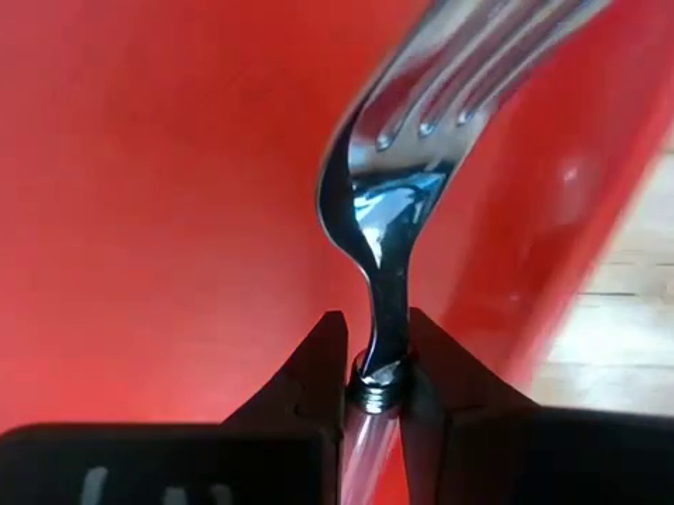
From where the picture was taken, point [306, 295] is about 0.13 meters away.
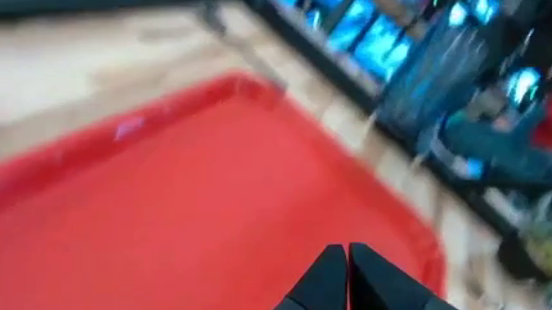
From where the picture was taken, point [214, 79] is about 0.48 meters away.
